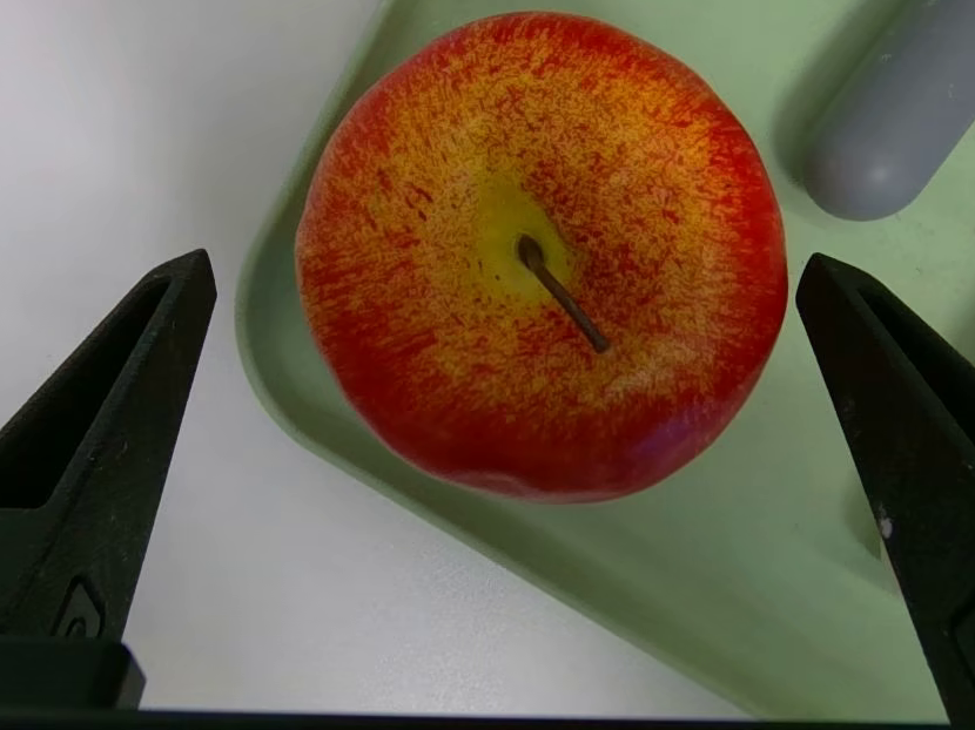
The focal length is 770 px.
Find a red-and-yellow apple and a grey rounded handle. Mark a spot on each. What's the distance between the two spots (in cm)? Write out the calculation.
Red-and-yellow apple: pixel (543, 255), depth ≈ 11.3 cm
Grey rounded handle: pixel (947, 61), depth ≈ 13.9 cm
Offset across the image ≈ 8.7 cm
Depth offset = 13.9 - 11.3 = 2.6 cm
Total distance = sqrt(offset across the image^2 + depth offset^2) = sqrt(8.7^2 + 2.6^2) = 9.1 cm
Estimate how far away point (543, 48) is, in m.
0.11
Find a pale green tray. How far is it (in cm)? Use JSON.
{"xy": [737, 590], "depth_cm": 17.5}
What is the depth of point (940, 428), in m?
0.08
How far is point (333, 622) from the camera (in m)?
0.19
